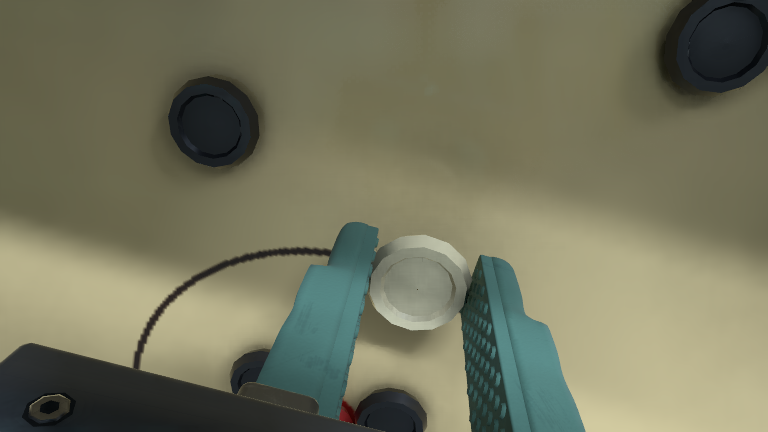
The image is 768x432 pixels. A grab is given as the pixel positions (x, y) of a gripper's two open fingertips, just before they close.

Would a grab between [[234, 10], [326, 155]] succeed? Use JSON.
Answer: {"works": false, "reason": "misses"}

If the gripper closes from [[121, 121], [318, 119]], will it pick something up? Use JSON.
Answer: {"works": true}

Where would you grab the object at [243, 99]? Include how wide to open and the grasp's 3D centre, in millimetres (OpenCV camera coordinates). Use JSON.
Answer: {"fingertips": [[172, 49], [262, 188]], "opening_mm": 54, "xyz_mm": [-56, -32, 173]}

